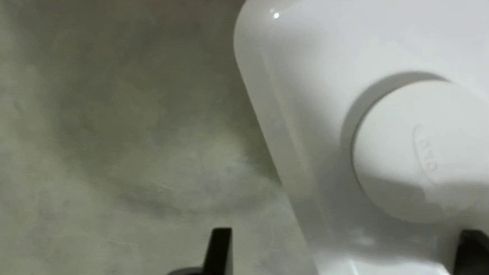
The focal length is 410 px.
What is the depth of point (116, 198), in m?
0.35
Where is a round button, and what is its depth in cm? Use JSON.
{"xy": [428, 143], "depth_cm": 15.1}
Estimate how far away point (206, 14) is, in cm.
31.3
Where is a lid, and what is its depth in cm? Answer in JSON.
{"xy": [411, 91], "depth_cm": 14.7}
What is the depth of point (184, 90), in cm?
32.7
